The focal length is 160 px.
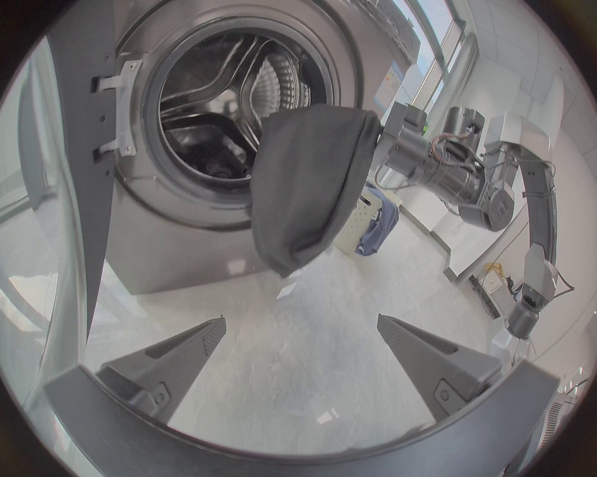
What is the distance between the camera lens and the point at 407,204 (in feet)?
6.57

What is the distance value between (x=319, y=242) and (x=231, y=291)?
39.9 cm

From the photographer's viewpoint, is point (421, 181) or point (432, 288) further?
point (432, 288)

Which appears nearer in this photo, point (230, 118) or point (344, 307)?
point (230, 118)

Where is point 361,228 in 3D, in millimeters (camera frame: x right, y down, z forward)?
(305, -44, 740)

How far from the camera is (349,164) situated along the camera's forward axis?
6.80 inches

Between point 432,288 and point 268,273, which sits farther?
point 432,288

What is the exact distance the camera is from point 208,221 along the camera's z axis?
1.025ft

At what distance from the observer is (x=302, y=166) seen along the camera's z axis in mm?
183

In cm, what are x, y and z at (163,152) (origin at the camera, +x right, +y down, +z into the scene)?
(-19.5, -12.4, 17.6)

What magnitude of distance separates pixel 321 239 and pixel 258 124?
1.560 ft

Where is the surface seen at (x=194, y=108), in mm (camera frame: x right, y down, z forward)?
(-285, -358, 323)

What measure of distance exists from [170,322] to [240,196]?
15.54 inches

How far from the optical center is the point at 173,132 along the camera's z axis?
34.9 cm

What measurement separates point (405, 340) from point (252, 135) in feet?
2.00

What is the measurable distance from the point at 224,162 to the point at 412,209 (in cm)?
242.1

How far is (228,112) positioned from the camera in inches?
14.94

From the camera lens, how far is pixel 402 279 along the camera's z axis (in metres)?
0.91

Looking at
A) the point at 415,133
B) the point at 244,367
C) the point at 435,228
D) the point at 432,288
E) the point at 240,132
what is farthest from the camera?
the point at 435,228

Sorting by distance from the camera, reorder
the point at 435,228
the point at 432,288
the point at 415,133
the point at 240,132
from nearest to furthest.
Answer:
1. the point at 415,133
2. the point at 240,132
3. the point at 432,288
4. the point at 435,228

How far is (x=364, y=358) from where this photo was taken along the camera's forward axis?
1.538ft

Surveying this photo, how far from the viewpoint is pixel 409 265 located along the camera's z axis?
3.609 ft

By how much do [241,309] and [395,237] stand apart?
1.46 meters
